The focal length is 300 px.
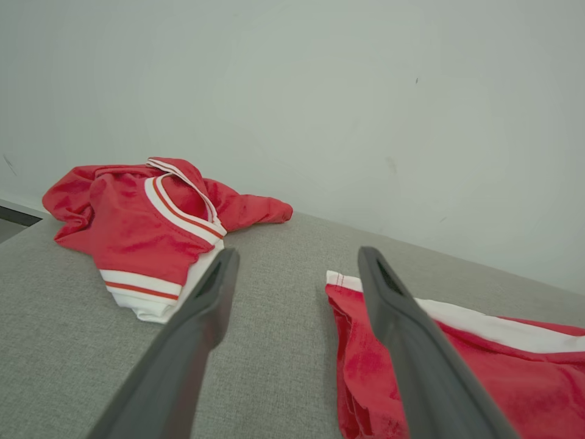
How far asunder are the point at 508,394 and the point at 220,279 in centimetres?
23.2

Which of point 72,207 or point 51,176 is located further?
point 51,176

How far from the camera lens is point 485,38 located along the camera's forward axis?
1.650 feet

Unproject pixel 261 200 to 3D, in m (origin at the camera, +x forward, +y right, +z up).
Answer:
(0.383, -0.040, 0.023)

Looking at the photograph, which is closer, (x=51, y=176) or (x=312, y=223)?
(x=312, y=223)

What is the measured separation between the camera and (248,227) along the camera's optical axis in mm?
360

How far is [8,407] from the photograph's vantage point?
0.500 feet

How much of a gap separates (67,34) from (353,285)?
0.701 m

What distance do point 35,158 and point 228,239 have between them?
0.653 metres

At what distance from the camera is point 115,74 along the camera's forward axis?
575 millimetres

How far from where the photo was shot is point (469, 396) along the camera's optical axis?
55mm

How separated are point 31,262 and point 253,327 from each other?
0.648ft

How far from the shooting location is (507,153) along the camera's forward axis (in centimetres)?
58.3

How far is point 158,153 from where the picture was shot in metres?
0.640

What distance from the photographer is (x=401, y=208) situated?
65.3 centimetres

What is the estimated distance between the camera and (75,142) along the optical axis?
0.645m

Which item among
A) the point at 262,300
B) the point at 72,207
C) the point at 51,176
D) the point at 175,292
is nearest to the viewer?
the point at 175,292

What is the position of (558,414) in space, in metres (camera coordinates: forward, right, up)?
(0.210, 0.192, -0.141)

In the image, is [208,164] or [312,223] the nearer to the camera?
[312,223]

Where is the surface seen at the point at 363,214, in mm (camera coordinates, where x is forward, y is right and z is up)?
(666, 156, 10)

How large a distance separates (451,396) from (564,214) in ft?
2.612

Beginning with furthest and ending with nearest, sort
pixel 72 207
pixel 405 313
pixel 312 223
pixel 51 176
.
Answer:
1. pixel 51 176
2. pixel 312 223
3. pixel 72 207
4. pixel 405 313

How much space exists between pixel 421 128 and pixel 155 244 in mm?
533
